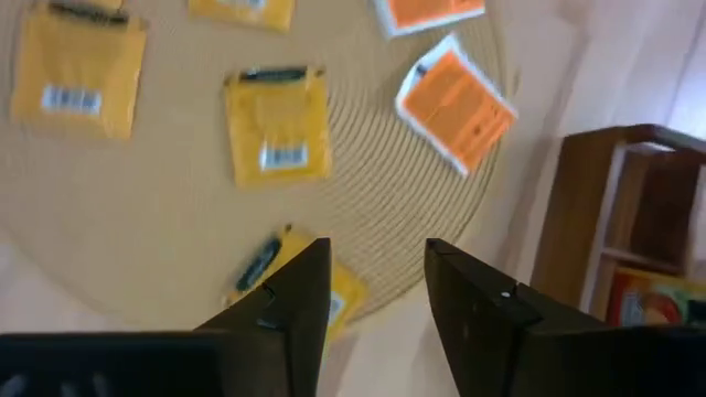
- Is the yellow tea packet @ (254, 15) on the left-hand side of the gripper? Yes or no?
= Yes
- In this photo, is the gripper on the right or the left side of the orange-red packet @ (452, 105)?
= left
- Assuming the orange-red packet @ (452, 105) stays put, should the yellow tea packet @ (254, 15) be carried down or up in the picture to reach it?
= down
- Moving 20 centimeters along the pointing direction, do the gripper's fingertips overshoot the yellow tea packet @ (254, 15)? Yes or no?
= Yes
